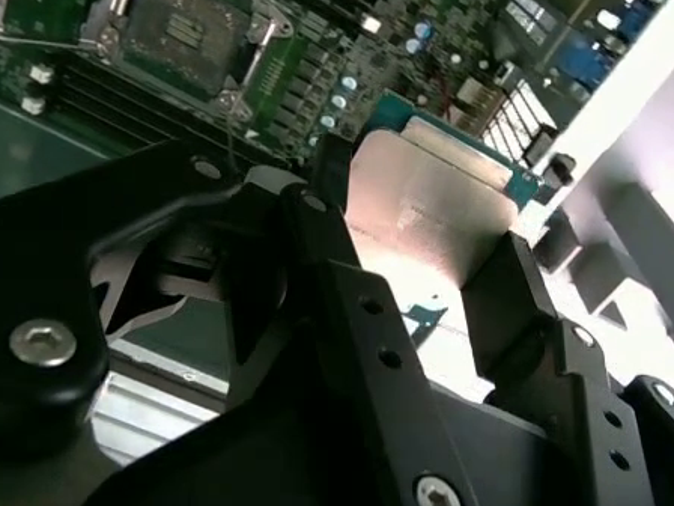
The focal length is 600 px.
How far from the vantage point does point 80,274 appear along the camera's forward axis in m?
0.075

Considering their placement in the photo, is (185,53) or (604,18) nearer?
(604,18)

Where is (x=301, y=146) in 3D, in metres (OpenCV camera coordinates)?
(-0.021, -0.064, 0.364)

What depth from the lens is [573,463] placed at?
0.080 metres

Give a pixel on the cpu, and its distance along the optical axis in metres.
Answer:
(429, 202), 0.142 metres

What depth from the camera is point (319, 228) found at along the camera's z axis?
4.05 inches

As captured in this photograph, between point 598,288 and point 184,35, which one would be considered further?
point 598,288

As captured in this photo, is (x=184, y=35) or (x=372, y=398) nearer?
(x=372, y=398)

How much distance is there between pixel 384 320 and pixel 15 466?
47 millimetres

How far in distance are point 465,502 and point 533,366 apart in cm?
5.9

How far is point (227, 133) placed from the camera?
0.361 m

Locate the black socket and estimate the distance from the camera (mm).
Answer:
(188, 20), 328 mm

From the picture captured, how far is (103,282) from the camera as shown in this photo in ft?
0.282

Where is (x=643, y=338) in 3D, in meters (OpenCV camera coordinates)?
(0.238, 0.066, 0.449)

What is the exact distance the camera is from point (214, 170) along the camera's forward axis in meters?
0.108

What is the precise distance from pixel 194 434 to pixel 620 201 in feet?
1.240

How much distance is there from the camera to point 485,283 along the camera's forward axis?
14.6 centimetres

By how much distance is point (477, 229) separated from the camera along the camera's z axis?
5.70 inches

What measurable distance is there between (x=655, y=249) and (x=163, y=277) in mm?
313
